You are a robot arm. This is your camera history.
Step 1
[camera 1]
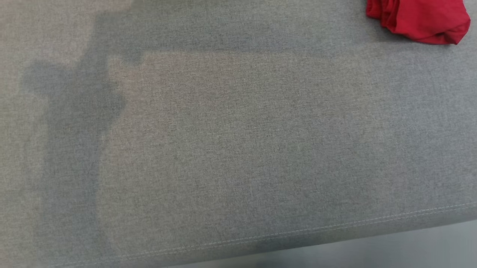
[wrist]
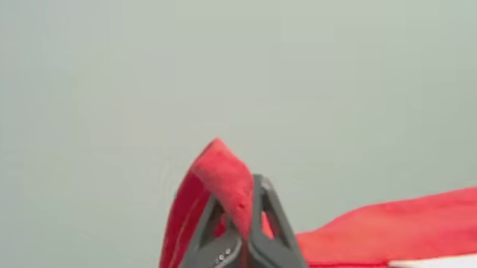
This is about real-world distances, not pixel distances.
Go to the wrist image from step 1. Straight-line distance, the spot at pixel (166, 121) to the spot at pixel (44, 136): 13 cm.
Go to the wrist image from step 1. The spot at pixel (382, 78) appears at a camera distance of 59 cm.
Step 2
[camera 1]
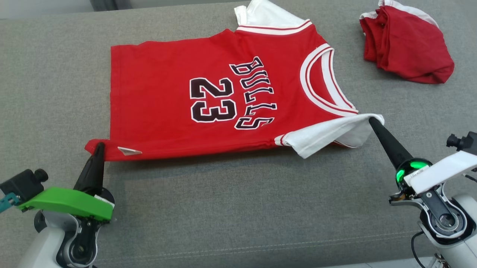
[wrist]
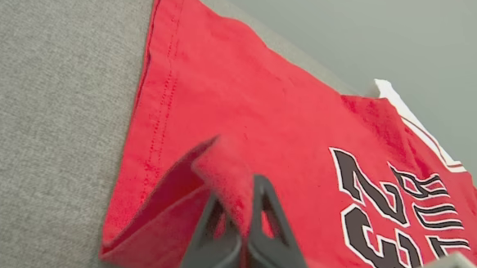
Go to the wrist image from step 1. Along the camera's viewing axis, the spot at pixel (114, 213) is 45 cm out.
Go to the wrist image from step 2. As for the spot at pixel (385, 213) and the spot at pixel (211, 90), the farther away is the spot at pixel (385, 213).
